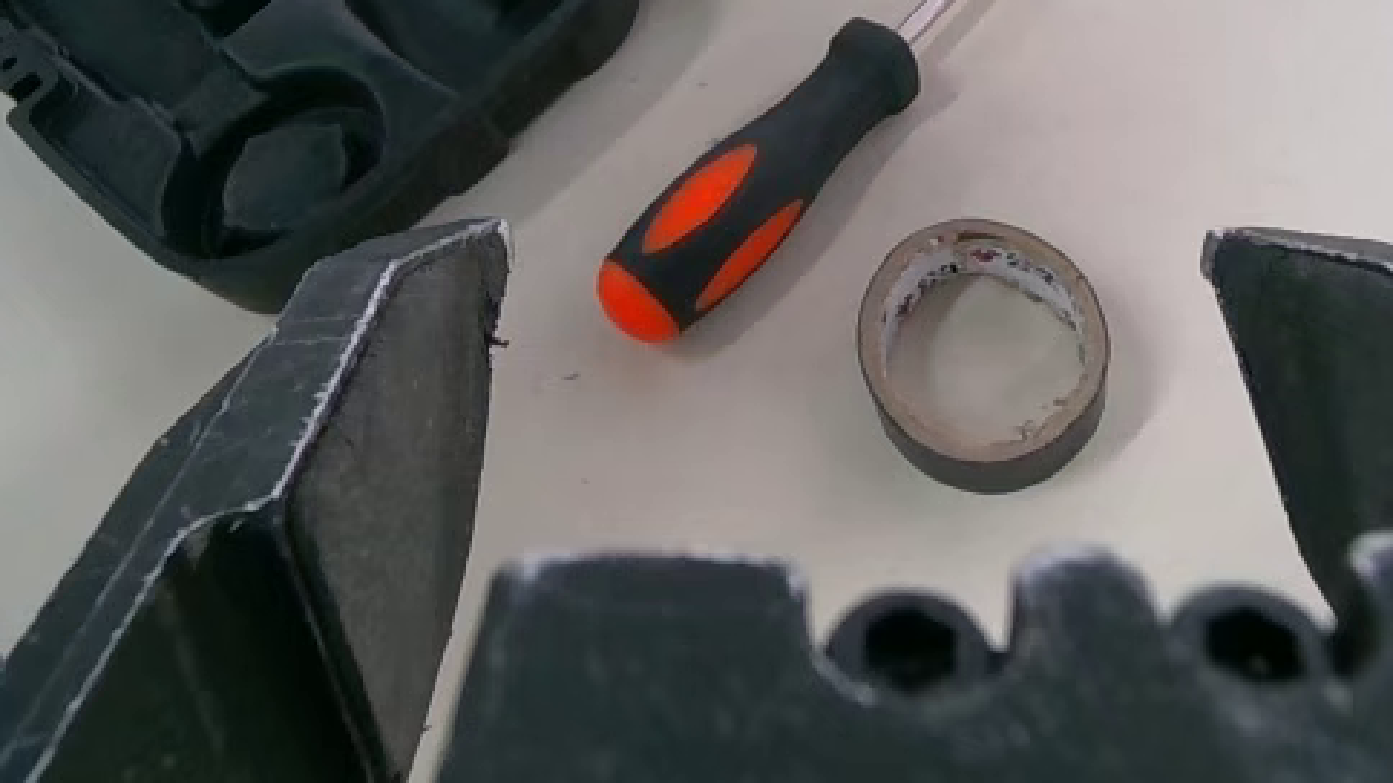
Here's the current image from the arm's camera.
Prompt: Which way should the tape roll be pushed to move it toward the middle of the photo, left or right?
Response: left

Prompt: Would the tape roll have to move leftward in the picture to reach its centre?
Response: yes

